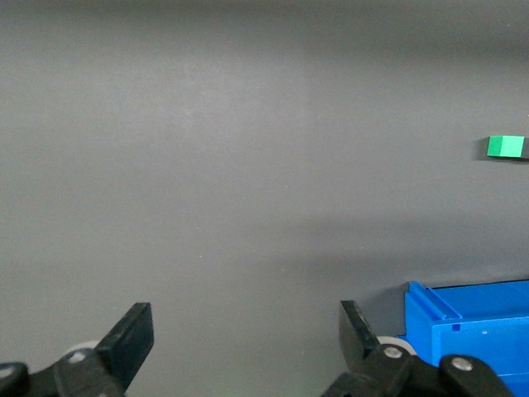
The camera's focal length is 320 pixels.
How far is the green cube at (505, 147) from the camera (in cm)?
56.0
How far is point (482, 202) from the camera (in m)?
0.590
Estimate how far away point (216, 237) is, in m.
0.607
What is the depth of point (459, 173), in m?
0.581
